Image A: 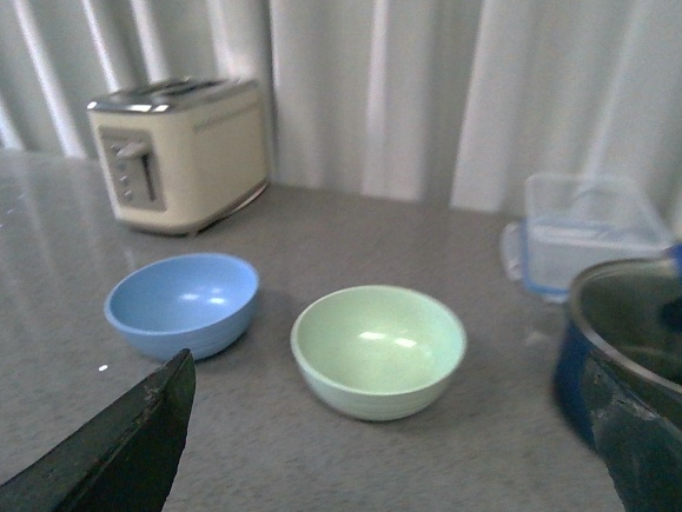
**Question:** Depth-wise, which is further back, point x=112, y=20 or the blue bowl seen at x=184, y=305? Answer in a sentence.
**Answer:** From the camera's viewpoint, the farther of point x=112, y=20 and the blue bowl seen at x=184, y=305 is point x=112, y=20.

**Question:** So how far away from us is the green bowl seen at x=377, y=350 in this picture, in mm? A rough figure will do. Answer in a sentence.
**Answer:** In camera coordinates, the green bowl seen at x=377, y=350 has a depth of 424 mm.

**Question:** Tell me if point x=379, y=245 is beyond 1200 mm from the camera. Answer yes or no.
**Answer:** no

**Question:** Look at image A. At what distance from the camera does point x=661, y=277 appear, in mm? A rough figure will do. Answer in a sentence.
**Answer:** Measured from the camera, point x=661, y=277 is 361 mm away.

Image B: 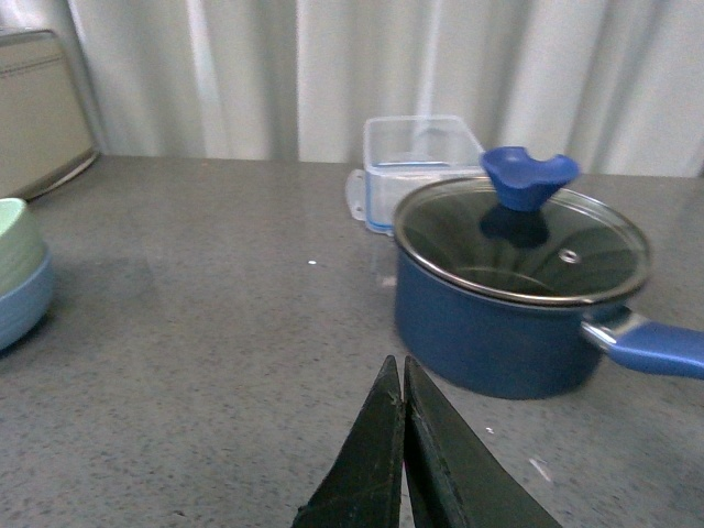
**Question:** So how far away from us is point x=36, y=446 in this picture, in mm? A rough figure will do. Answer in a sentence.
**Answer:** The camera is separated from point x=36, y=446 by 259 mm.

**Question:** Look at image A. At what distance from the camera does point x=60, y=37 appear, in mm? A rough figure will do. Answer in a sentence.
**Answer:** Relative to the camera, point x=60, y=37 sits at a depth of 849 mm.

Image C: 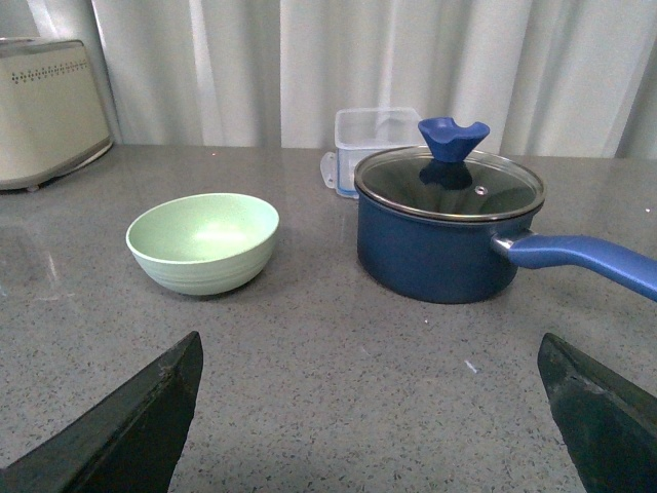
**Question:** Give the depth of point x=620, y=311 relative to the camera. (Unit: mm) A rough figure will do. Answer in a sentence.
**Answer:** The distance between the camera and point x=620, y=311 comes out to 348 mm.

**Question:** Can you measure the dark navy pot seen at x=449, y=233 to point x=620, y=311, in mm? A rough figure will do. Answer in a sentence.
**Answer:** The actual distance between the dark navy pot seen at x=449, y=233 and point x=620, y=311 is close to 176 mm.

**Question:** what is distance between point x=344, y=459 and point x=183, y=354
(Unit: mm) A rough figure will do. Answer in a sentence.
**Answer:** Point x=344, y=459 and point x=183, y=354 sit about 181 mm from each other.

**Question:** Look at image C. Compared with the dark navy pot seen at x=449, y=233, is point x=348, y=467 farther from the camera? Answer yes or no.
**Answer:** no

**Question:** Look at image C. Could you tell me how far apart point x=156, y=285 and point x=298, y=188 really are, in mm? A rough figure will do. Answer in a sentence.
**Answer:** Measured point to point, point x=156, y=285 and point x=298, y=188 are 267 mm apart.

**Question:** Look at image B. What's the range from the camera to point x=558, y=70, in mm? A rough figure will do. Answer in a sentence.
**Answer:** Point x=558, y=70 has a depth from the camera of 560 mm.

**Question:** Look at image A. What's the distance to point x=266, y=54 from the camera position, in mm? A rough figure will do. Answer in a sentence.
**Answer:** Looking through the camera, point x=266, y=54 is about 722 mm away.

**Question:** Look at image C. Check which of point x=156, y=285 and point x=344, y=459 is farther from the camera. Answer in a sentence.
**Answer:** Between point x=156, y=285 and point x=344, y=459, the more distant from the lens is point x=156, y=285.

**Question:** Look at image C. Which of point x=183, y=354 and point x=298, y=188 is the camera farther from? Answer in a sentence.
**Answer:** Ranking point x=183, y=354 and point x=298, y=188 by depth, the farther comes out as point x=298, y=188.

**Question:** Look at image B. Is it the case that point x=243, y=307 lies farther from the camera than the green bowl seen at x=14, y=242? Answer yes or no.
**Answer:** yes

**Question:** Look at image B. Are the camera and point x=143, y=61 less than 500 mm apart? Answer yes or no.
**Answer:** no

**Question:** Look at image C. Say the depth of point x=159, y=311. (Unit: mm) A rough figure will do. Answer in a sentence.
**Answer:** From the lens, point x=159, y=311 is about 349 mm away.

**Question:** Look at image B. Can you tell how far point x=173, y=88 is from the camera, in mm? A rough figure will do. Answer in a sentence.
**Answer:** The z-distance from the camera to point x=173, y=88 is 642 mm.

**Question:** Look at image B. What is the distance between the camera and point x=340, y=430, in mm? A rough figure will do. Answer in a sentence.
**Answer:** From the look of it, point x=340, y=430 is 267 mm from the camera.

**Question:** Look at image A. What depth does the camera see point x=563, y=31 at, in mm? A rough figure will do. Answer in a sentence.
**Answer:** From the look of it, point x=563, y=31 is 579 mm from the camera.

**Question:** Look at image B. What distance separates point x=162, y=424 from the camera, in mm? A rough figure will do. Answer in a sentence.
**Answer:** From the lens, point x=162, y=424 is about 272 mm away.

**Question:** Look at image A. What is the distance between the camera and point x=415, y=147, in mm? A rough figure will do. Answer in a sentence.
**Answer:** Point x=415, y=147 has a depth from the camera of 709 mm.

